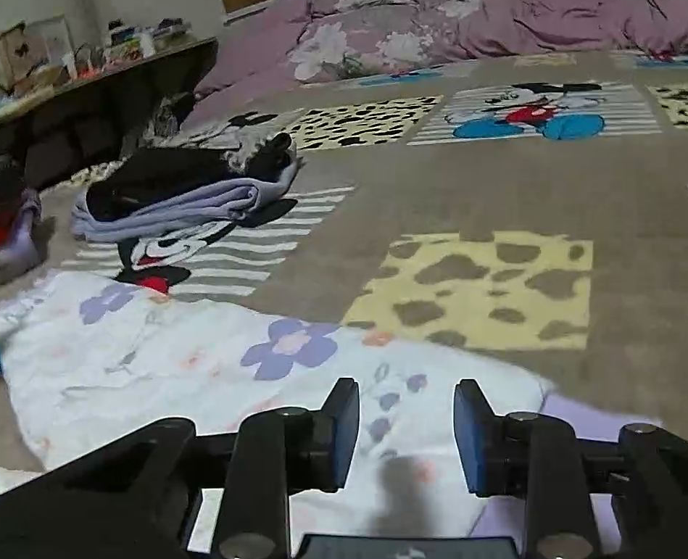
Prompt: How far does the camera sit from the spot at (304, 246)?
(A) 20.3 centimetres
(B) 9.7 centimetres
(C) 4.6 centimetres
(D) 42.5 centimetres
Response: (D) 42.5 centimetres

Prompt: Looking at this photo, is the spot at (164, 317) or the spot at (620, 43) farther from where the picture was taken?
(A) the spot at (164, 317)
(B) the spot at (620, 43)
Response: (B) the spot at (620, 43)

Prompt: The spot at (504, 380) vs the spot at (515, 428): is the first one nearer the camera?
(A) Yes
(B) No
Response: (B) No

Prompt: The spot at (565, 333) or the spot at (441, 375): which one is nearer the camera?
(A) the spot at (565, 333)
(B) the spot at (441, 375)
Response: (B) the spot at (441, 375)

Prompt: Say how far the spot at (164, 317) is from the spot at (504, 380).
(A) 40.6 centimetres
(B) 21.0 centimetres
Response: (B) 21.0 centimetres

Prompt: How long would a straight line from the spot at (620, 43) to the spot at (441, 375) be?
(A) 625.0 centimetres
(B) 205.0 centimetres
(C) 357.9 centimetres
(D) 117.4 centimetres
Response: (D) 117.4 centimetres

